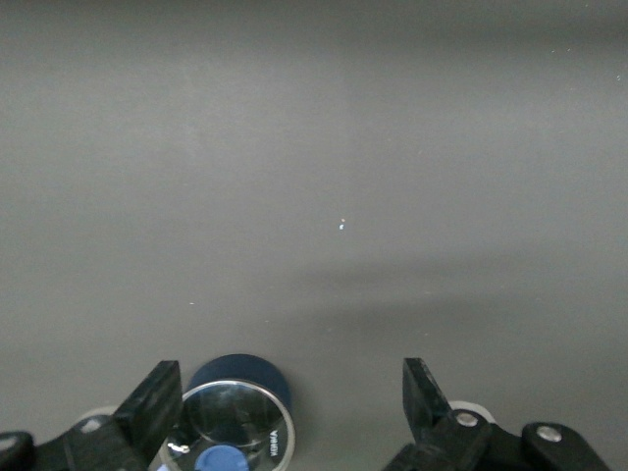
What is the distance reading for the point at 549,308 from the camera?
0.583 meters

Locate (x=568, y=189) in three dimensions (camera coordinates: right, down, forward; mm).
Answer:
(369, -73, 554)

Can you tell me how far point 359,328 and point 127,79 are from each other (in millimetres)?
465

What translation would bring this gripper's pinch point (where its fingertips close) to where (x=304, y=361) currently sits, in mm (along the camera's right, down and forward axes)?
(-8, 120, 403)

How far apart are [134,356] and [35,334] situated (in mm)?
139

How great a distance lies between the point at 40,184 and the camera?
50.1 cm

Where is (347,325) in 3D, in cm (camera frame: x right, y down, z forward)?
(4.5, 12.7, 56.3)

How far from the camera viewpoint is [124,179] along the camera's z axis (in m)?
0.507

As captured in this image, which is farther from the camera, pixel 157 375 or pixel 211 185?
pixel 211 185

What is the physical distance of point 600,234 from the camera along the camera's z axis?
1.866 ft

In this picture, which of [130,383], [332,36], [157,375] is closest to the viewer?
[157,375]

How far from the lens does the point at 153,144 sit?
50.3 centimetres

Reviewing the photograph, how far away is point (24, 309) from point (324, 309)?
420 mm

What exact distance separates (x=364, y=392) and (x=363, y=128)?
39.1cm

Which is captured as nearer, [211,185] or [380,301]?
[211,185]

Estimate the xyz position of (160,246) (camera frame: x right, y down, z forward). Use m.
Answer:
(-0.217, 0.010, 0.525)

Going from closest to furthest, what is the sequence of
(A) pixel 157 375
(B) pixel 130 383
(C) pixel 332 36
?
1. (A) pixel 157 375
2. (C) pixel 332 36
3. (B) pixel 130 383

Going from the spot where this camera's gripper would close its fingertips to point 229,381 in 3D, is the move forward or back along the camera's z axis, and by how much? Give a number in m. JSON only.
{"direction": "forward", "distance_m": 0.318}

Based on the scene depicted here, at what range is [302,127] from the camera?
513 mm

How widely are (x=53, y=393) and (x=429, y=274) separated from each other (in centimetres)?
57.5

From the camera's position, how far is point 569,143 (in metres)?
0.543

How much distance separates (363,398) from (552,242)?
0.371 metres

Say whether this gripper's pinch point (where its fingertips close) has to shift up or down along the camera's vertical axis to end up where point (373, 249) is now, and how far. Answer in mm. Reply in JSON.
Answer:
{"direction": "up", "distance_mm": 48}

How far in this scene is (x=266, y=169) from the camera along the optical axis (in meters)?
0.519

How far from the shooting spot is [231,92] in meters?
0.500

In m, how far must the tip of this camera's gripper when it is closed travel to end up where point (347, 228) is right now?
0.388

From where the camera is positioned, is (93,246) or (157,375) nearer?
(157,375)
